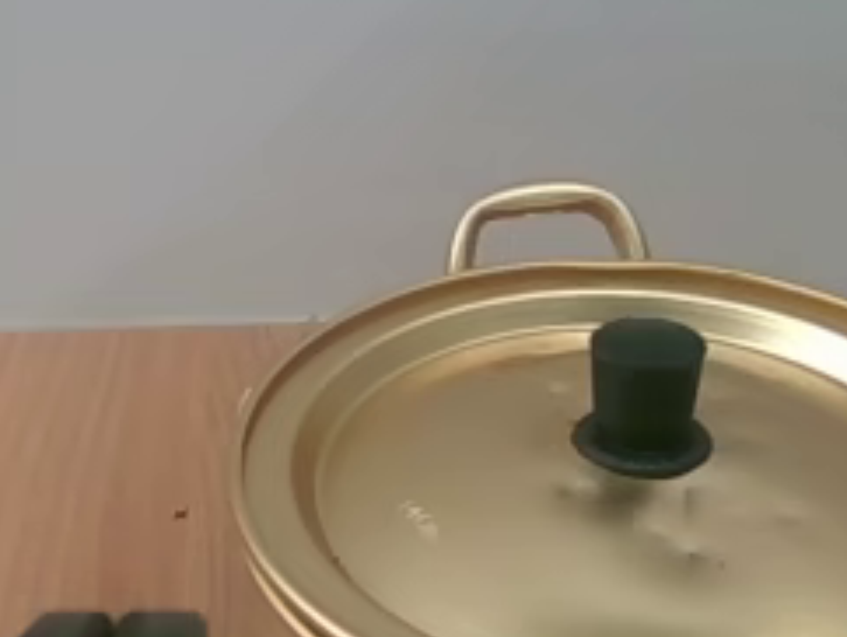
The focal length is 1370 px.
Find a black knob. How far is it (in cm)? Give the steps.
Position in the image: (642, 435)
Edges: (644, 320), (644, 477)
Apparent span = 477 − 320 = 157 px
Real span ≈ 3.1 cm
Depth = focal length × real span / apparent span = 1370 × 3.1 / 157 = 27.1 cm
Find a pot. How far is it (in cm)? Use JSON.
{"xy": [673, 561], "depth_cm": 25.0}
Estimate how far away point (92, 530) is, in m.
0.392
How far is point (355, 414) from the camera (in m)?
0.311
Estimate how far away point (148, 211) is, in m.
0.480
